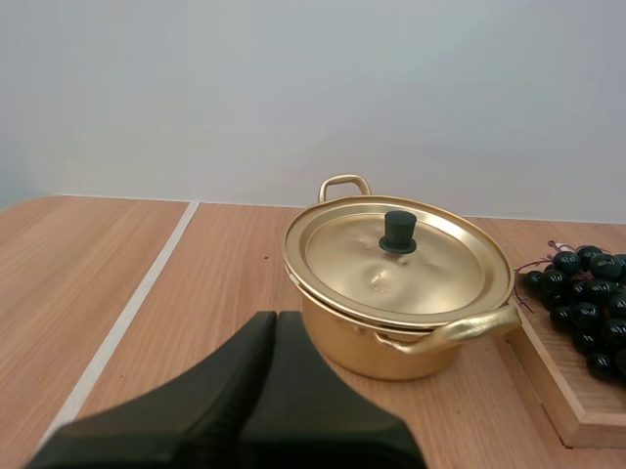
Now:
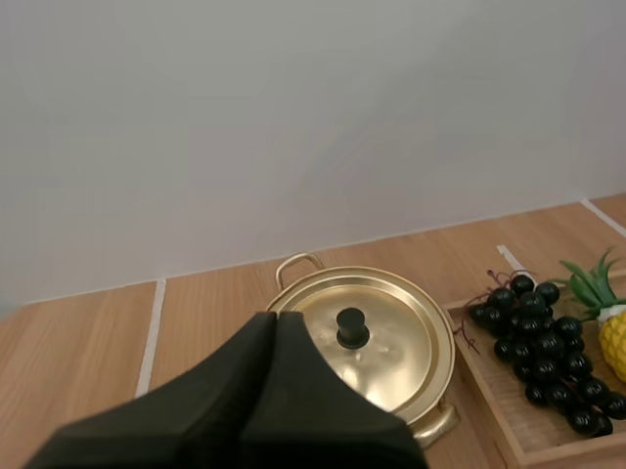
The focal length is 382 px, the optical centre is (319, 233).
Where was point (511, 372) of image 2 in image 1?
[567, 343]
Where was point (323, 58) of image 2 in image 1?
out of view
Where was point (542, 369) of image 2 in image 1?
[614, 330]
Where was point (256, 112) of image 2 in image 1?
[336, 34]
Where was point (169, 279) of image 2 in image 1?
[202, 204]
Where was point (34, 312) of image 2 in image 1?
[63, 202]
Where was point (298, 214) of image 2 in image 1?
[349, 162]
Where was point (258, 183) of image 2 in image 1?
[318, 115]
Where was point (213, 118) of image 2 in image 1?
[293, 30]
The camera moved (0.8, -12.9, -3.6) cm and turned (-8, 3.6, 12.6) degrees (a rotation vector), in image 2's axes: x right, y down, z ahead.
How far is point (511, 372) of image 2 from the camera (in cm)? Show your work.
Match in image 1: (567, 343)
Lens distortion: small
Without the rotation = (567, 343) rotated by (8, -3.6, -12.6) degrees = (541, 234)
Disparity in y = 234 − 372 = -138 px
Pixels from centre = 234 − 233 = 1 px
Depth = (focal length × move down − pixels from centre × move ahead) ÷ disparity = (382 × (-12.9) − 1 × (-3.6)) ÷ (-138) = (-4927.8 − (-3.6)) ÷ (-138) = -4924.2 ÷ (-138) = 35.7 cm
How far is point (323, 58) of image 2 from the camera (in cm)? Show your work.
Match in image 1: out of view, so can't triangulate
Depth by eye ≈ 37.0 cm
